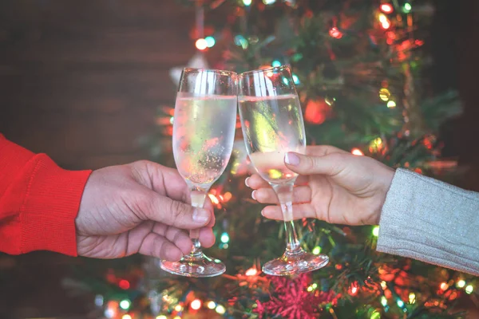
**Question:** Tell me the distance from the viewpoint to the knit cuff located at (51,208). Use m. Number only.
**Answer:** 0.750

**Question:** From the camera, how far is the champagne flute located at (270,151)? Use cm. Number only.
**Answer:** 72.4

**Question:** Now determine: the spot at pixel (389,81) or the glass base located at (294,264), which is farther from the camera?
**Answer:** spot at pixel (389,81)

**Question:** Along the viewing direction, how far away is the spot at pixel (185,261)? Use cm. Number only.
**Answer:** 76.4

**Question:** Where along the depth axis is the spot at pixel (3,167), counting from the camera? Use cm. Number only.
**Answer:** 76.1

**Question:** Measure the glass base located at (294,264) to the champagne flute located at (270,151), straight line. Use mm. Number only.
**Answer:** 110

